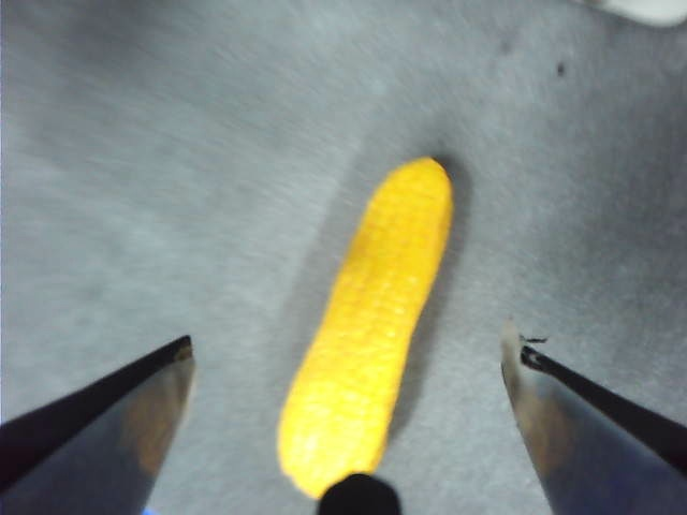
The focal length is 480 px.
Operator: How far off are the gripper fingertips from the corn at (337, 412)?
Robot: 5.0 cm
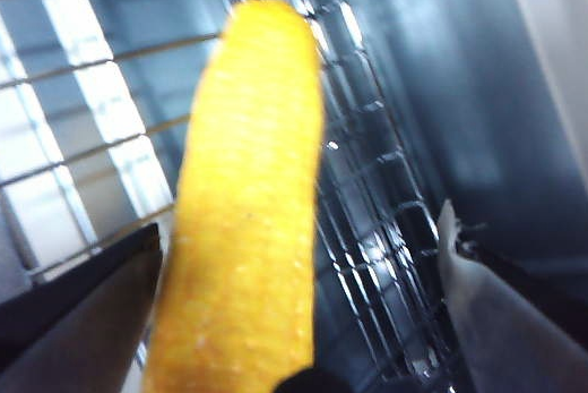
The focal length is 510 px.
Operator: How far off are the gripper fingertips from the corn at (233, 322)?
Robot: 3.1 cm
